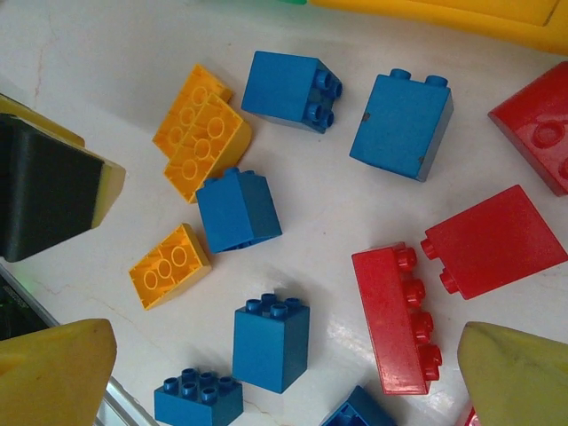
From the camera, which is not to the right of the other, the blue brick near x=406, y=114 or the small blue lego near x=271, y=327?
=> the small blue lego
Would a coin placed midway between the blue brick near x=406, y=114 and the small blue lego near x=271, y=327 be on the left of the small blue lego near x=271, y=327 in the photo?
=> no
To push the red lego near x=409, y=361 off the nearer of the photo's left and right edges, which side of it do I poke, right or left?
=> left
